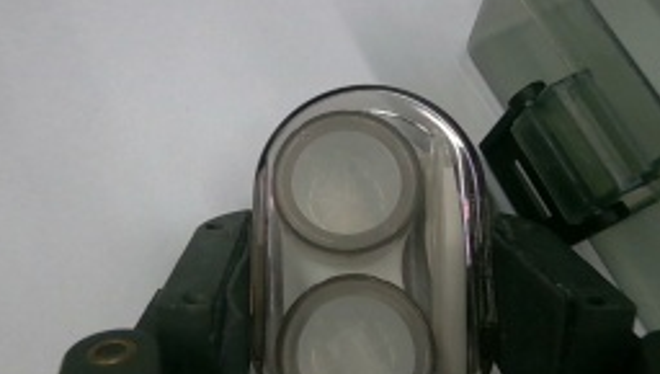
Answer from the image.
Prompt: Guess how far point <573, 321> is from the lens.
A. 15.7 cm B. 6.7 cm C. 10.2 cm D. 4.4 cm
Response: B. 6.7 cm

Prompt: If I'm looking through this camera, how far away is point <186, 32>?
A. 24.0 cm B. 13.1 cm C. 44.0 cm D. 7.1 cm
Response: B. 13.1 cm

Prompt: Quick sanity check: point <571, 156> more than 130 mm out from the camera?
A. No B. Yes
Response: A. No

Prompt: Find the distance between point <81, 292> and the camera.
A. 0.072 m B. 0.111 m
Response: B. 0.111 m

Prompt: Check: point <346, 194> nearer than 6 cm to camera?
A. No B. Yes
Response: A. No

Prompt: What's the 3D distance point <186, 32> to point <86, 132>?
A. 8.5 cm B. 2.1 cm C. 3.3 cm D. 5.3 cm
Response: C. 3.3 cm

